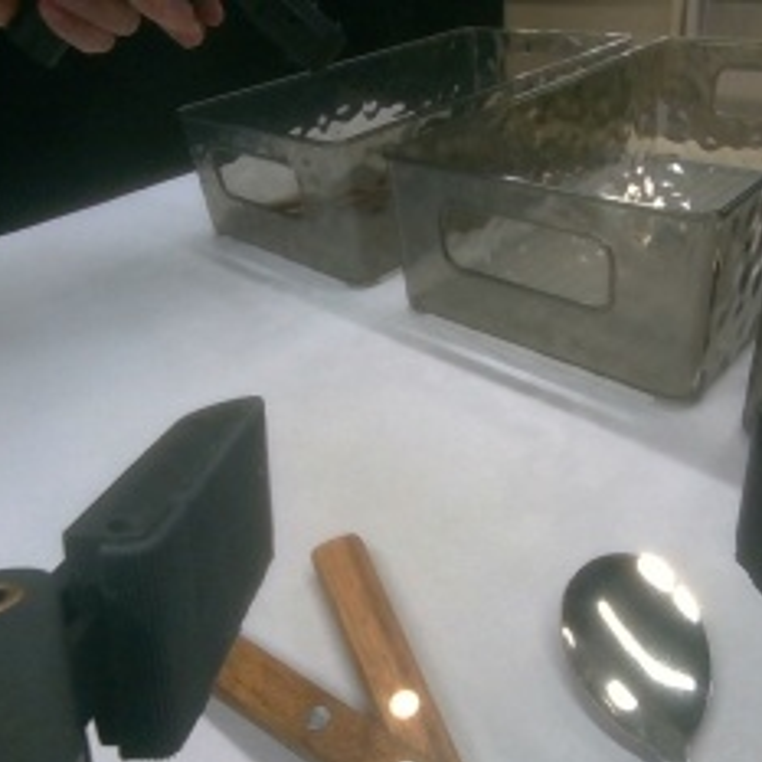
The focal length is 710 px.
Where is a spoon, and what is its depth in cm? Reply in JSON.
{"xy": [632, 613], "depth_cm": 18.6}
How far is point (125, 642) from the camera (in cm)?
6.5
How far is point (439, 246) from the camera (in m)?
0.313
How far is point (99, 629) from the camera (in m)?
0.065
